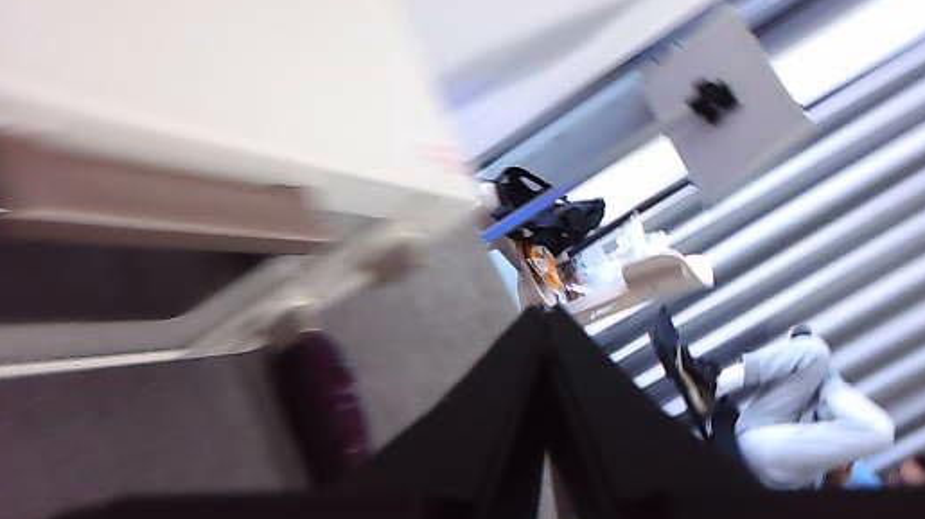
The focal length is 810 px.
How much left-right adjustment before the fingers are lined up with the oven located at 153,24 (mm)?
left by 141
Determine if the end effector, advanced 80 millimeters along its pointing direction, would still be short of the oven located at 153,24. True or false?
true
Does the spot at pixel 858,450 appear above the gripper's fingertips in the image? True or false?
false
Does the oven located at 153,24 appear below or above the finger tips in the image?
above
